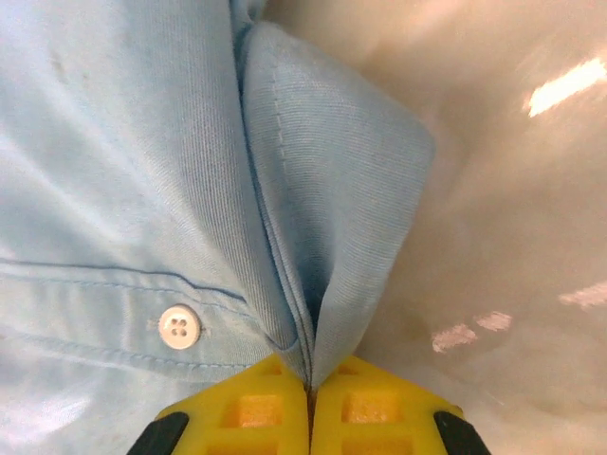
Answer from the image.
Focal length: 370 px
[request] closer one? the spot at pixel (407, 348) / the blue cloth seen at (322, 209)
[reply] blue cloth seen at (322, 209)
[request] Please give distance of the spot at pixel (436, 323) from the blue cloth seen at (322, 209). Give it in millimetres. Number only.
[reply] 62
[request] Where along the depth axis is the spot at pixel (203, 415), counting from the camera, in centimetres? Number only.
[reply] 6.3
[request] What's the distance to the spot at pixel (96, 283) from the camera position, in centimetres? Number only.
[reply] 14.4
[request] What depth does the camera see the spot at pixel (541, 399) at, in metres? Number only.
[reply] 0.115
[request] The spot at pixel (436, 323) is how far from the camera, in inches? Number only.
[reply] 4.8
